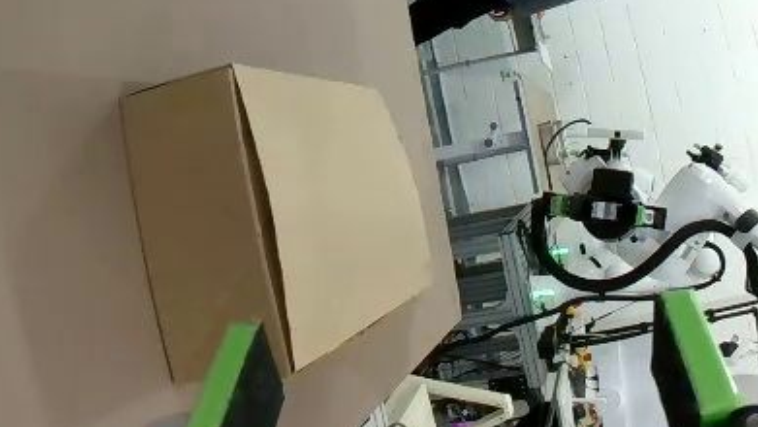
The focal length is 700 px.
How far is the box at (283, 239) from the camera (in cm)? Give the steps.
Actual size: about 17.5 cm
Edge pixels: (247, 69), (310, 362)
Size in the image = sqrt((310 - 247)^2 + (362 - 69)^2) = 300 px
Distance from the camera = focal length * actual size / size in the image = 700 * 17.5 / 300 = 40.8 cm
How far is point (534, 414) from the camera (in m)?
2.60
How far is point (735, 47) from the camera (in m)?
3.98
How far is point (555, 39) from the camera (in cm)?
416.2
